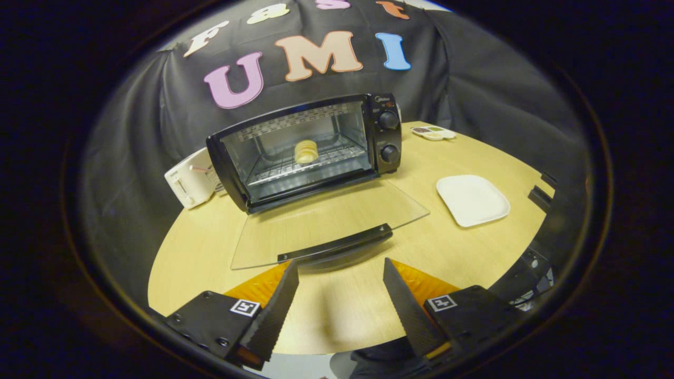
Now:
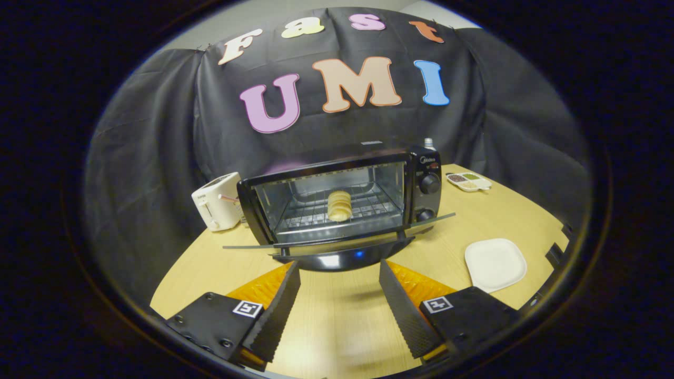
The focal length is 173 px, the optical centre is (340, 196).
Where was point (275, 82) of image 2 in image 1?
[238, 61]
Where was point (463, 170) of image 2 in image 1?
[428, 125]
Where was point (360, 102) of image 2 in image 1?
[322, 69]
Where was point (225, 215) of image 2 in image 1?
[198, 188]
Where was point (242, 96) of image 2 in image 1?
[206, 78]
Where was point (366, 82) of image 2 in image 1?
[328, 53]
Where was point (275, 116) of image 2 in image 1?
[239, 91]
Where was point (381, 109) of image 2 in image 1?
[343, 75]
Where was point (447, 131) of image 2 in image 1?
[410, 93]
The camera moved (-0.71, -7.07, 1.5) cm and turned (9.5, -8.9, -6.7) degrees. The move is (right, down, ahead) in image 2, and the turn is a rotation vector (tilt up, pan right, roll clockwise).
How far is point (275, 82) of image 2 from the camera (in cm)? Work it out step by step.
Match in image 1: (238, 61)
Lens distortion: too large to triangulate
Estimated depth ≈ 56.4 cm
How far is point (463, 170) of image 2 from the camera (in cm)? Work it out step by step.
Match in image 1: (428, 125)
Lens distortion: too large to triangulate
Estimated depth ≈ 65.6 cm
